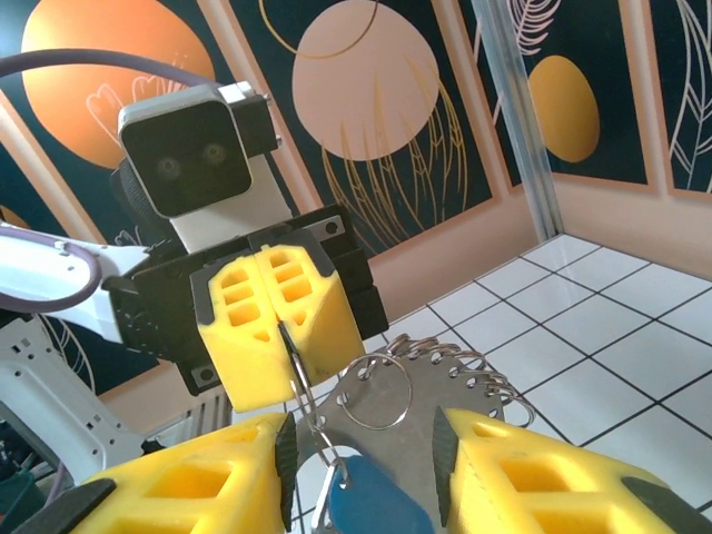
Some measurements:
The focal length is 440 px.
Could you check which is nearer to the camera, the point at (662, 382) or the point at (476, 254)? The point at (662, 382).
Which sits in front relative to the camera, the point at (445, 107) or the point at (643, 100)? The point at (643, 100).
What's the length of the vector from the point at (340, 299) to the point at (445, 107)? 719 millimeters.
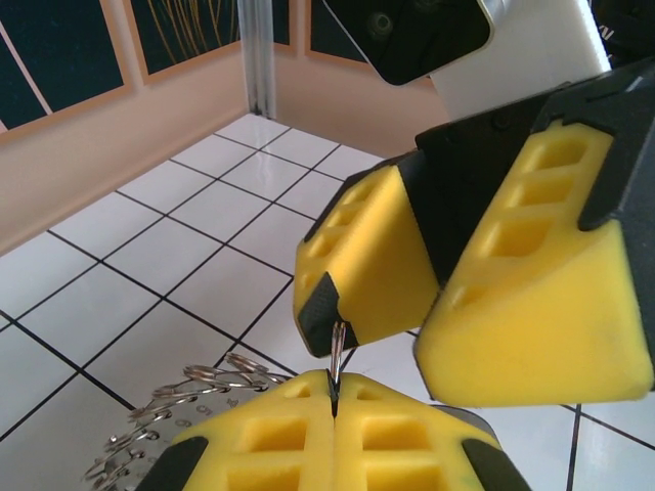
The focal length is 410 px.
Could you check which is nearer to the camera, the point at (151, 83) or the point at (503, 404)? The point at (503, 404).
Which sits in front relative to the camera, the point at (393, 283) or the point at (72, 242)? The point at (393, 283).
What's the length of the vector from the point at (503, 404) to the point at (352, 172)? 565 millimeters.
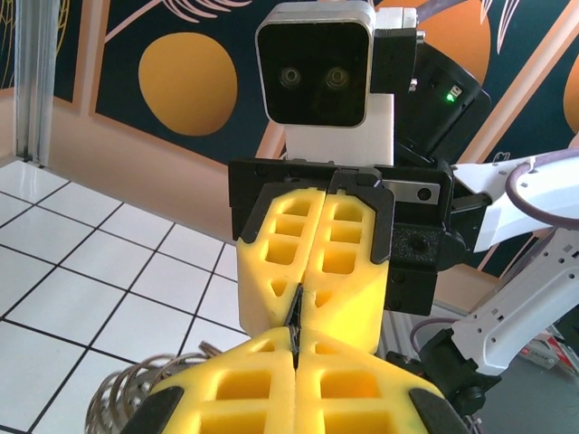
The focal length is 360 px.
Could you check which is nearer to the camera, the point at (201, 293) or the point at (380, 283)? The point at (380, 283).
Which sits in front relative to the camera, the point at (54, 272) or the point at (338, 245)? The point at (338, 245).
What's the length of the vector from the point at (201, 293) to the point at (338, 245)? 475 millimeters.
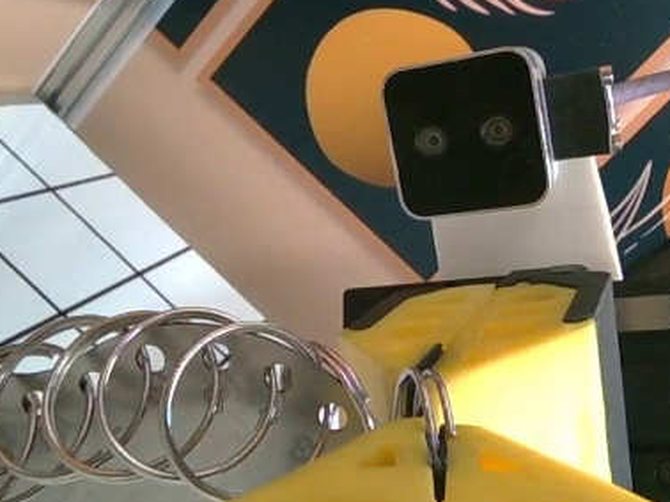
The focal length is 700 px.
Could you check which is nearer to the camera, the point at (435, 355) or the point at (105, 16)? The point at (435, 355).
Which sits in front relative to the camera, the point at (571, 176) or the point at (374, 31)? The point at (571, 176).
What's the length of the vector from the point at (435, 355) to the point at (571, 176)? 87 millimeters.
